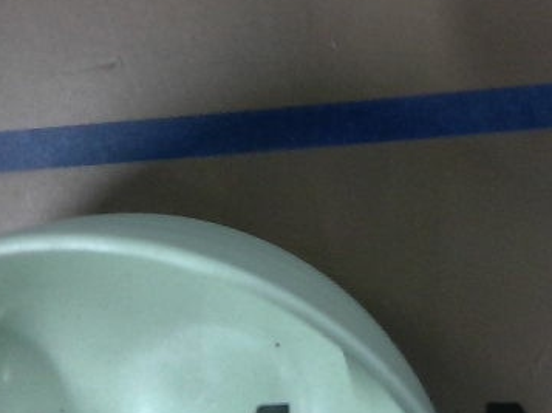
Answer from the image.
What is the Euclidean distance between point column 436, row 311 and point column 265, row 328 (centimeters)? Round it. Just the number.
4
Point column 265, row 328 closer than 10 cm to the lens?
no
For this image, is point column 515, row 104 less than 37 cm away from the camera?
yes
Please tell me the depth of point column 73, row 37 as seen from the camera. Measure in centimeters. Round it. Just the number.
17
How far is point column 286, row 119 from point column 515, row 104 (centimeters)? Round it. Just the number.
5
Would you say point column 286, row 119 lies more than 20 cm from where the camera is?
no
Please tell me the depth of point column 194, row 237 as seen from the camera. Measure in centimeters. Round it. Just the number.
16
